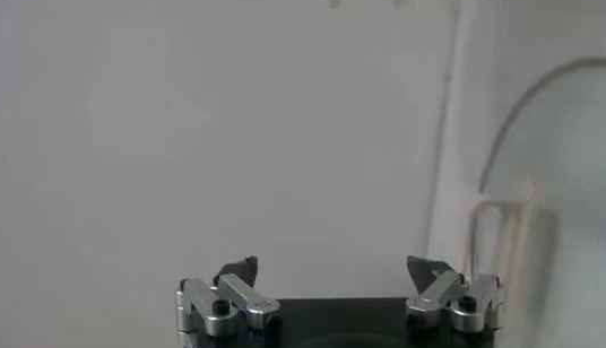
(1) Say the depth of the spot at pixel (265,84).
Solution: roughly 627 mm
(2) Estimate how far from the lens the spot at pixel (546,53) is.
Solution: roughly 305 mm
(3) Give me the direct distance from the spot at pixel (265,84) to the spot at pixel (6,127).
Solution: roughly 483 mm
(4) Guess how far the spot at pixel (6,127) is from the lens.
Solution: roughly 683 mm
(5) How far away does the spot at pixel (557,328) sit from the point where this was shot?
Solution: roughly 249 mm
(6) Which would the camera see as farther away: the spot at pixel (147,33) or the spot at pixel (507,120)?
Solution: the spot at pixel (147,33)
